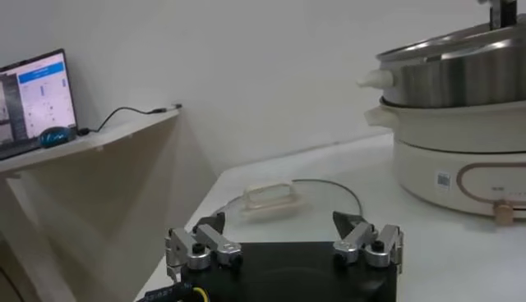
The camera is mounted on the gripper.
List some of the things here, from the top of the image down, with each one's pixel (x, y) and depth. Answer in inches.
- stainless steel pot: [479, 65]; 10.8 in
- laptop: [35, 94]; 30.5 in
- white electric cooker: [454, 104]; 12.0 in
- black cable: [84, 131]; 27.7 in
- computer mouse: [53, 136]; 21.5 in

